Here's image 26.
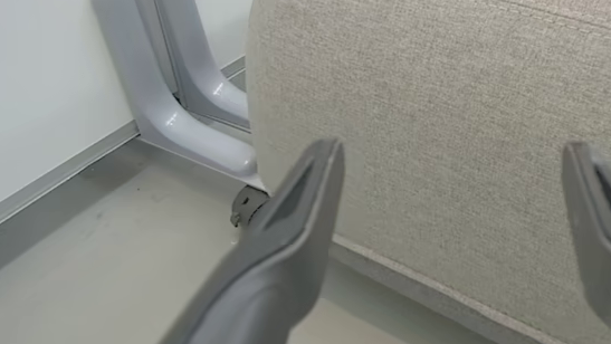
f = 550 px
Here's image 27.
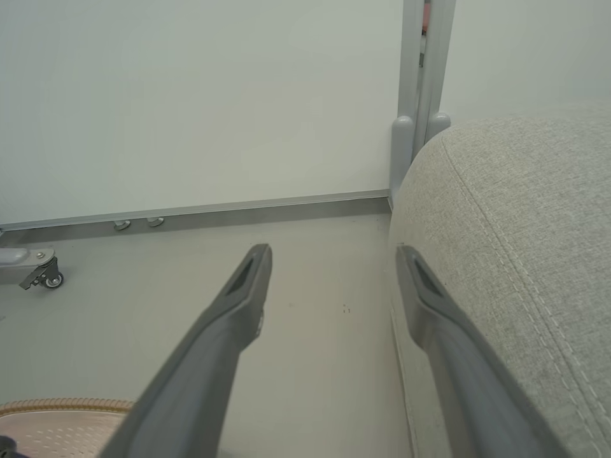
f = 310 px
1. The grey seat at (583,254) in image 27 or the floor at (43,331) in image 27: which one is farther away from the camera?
the floor
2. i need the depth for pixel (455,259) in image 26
about 13.6 inches
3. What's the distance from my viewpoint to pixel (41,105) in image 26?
about 21.7 inches
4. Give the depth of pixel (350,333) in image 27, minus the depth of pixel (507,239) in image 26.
7.2 inches
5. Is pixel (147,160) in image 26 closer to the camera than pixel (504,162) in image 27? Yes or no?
no
